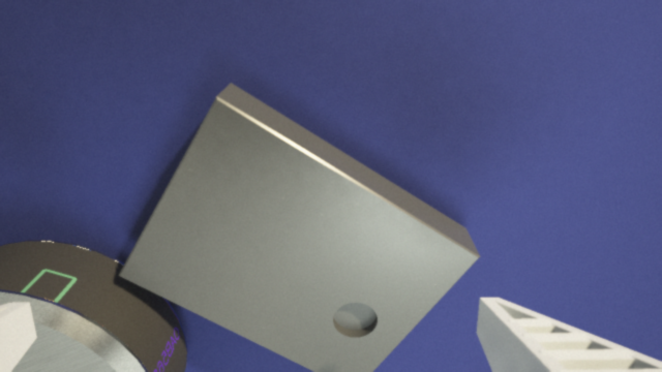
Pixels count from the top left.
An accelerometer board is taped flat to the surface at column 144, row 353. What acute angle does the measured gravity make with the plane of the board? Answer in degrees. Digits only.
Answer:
0
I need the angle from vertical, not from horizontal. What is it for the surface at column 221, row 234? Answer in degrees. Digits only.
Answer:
90
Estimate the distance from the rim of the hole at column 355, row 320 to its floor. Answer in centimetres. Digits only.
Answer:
0.4
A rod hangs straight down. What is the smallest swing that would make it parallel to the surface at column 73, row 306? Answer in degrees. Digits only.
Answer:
2
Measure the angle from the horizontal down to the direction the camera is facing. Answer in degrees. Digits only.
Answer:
66
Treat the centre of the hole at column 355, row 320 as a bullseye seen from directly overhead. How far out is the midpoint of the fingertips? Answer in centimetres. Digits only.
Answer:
3.5
